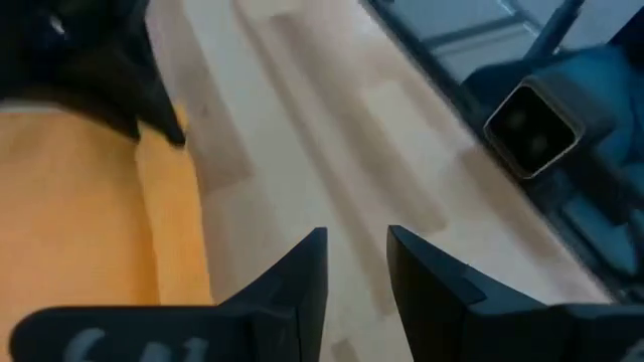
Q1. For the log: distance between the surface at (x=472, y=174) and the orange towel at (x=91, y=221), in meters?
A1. 0.211 m

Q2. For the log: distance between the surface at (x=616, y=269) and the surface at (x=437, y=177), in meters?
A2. 0.105 m

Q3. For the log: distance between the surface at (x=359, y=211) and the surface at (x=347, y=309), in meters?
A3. 0.052 m

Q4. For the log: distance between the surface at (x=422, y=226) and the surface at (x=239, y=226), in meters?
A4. 0.099 m

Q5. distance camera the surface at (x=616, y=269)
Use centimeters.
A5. 17.3 cm

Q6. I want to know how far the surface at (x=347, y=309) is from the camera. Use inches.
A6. 6.2 in

